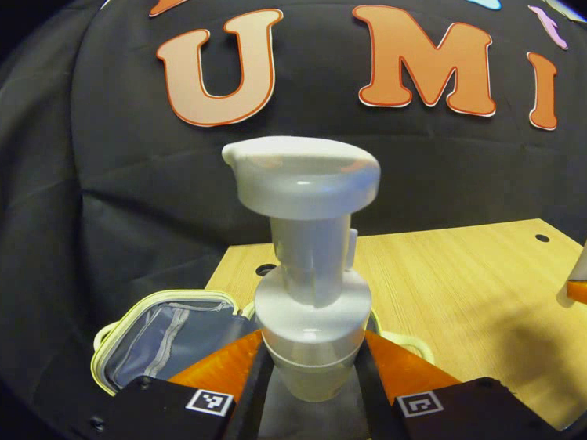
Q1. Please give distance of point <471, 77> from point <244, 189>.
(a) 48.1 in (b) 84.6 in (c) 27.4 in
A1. c

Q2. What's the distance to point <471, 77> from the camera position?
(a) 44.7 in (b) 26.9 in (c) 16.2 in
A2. c

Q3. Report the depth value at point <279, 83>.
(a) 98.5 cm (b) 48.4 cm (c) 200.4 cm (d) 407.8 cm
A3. b

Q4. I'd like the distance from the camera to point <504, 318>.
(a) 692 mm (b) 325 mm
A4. b

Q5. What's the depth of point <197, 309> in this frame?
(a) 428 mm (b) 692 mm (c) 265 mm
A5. a

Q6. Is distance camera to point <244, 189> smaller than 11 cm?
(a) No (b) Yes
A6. b

